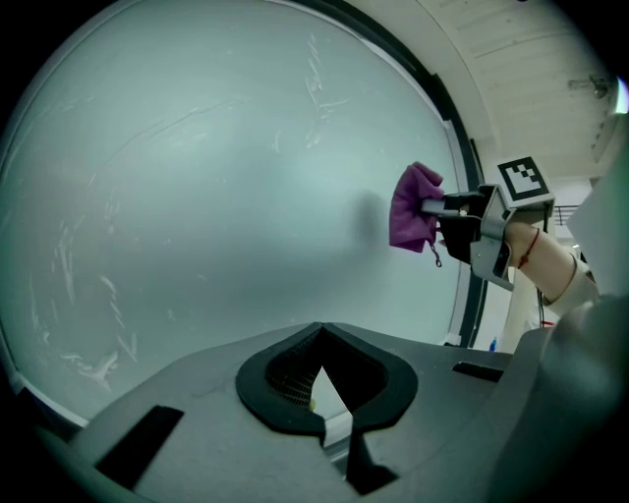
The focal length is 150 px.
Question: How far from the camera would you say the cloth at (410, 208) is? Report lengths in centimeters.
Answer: 19.8 cm.

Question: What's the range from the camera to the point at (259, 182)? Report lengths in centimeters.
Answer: 15.4 cm.

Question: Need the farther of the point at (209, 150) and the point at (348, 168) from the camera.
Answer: The point at (348, 168).

